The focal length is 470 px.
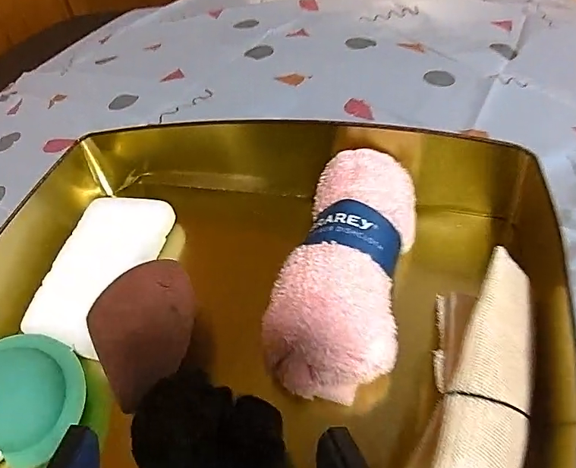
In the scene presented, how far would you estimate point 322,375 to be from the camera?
173 millimetres

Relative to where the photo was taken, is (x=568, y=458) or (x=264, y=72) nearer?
(x=568, y=458)

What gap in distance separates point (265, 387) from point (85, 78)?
0.44 meters

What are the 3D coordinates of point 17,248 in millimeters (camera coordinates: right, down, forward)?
(-153, 4, 235)

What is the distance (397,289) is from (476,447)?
4.04 inches

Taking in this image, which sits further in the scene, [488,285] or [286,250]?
[286,250]

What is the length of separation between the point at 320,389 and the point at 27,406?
0.424ft

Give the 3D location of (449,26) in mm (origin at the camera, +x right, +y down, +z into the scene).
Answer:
(180, -227, 449)

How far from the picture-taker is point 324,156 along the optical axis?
0.26 metres

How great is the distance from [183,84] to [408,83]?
8.01 inches

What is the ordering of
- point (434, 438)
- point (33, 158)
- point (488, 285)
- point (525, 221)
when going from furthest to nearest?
1. point (33, 158)
2. point (525, 221)
3. point (488, 285)
4. point (434, 438)

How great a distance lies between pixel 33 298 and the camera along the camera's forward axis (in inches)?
8.97

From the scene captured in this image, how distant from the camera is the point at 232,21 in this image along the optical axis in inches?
20.50

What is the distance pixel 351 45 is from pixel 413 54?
0.06 meters

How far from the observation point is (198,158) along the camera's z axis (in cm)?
28.5

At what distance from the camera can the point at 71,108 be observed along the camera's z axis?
432mm

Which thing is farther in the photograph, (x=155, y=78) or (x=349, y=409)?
(x=155, y=78)

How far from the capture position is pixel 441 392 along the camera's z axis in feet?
0.52

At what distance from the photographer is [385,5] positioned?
0.49 metres

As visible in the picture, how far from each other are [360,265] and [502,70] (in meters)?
0.31

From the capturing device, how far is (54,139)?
1.285 feet

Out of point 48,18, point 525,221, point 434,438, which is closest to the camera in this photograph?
point 434,438

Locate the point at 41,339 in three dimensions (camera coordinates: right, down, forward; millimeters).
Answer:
(-122, 50, 204)
